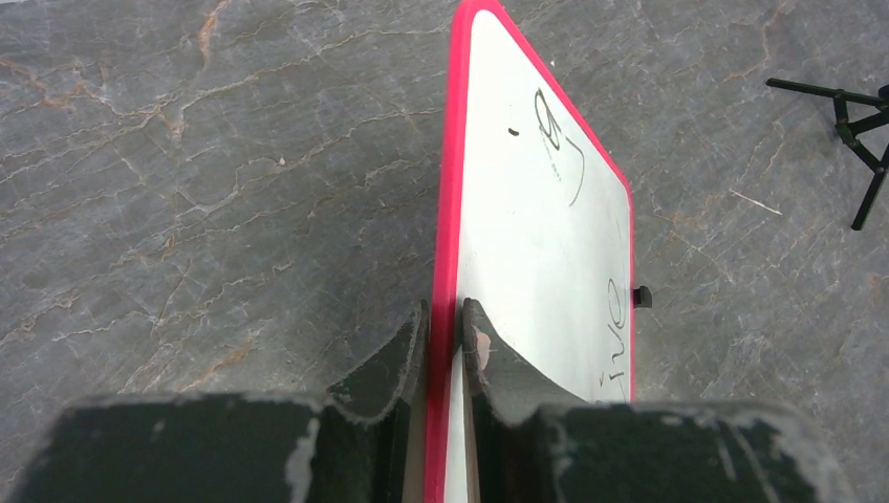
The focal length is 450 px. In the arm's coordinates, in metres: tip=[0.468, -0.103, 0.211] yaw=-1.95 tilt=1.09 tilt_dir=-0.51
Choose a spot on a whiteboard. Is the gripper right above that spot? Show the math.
Whiteboard: at (535, 217)
Going straight down, the gripper lands at: (383, 328)
Offset right in the picture ~ 0.048 m
Offset up in the picture ~ 0.044 m
Picture right, in the arm's axes = (cos(yaw), sin(yaw)) = (cos(-1.95), sin(-1.95)) = (-0.370, -0.929)
Picture up, in the arm's axes = (-sin(yaw), cos(yaw)) = (0.929, -0.370)
Move = offset right * picture right + offset up * picture up = 0.048 * (-0.370, -0.929) + 0.044 * (0.929, -0.370) = (0.023, -0.061) m
Target = tip + move = (0.468, -0.103) + (0.023, -0.061) = (0.491, -0.164) m
Distance to move = sqrt(0.023**2 + (-0.061)**2) = 0.065 m
Lined up (within 0.02 m)? 0.065 >= 0.02, so no
